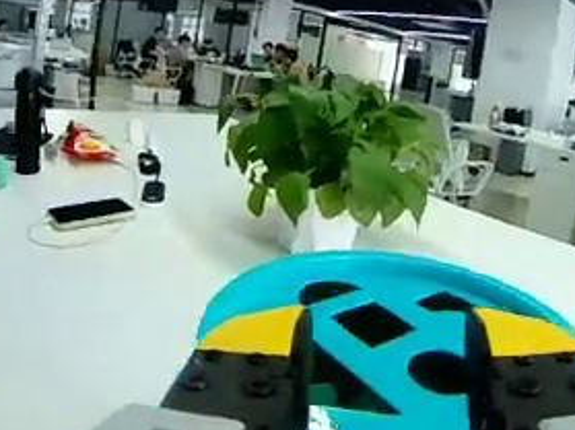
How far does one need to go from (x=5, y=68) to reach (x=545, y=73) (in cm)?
554.7

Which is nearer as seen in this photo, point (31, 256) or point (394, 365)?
point (394, 365)

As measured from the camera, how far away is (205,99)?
6298 mm

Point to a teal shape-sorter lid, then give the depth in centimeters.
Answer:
(363, 422), 15.5 centimeters

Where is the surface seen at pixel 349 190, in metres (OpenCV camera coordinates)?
(0.087, -0.035, 0.605)

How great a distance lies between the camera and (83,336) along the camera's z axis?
0.450 meters

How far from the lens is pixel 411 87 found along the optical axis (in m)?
5.367

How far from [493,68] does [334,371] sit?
583.8cm

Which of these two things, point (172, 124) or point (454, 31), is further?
point (454, 31)

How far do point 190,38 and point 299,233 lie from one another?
612.2cm

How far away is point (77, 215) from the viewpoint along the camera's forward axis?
708mm

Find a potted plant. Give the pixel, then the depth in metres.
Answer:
[334,155], 0.614 metres

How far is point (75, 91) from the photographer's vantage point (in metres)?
4.850

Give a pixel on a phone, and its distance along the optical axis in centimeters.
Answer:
[91, 212], 72.9 centimeters

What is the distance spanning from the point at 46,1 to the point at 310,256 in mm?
2168

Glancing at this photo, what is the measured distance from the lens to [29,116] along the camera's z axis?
2.708 feet

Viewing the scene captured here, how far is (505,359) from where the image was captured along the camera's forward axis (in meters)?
0.082

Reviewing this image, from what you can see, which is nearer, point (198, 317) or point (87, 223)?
point (198, 317)

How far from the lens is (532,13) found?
4.448m

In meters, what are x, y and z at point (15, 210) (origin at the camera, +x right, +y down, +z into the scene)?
(-0.506, 0.023, 0.690)
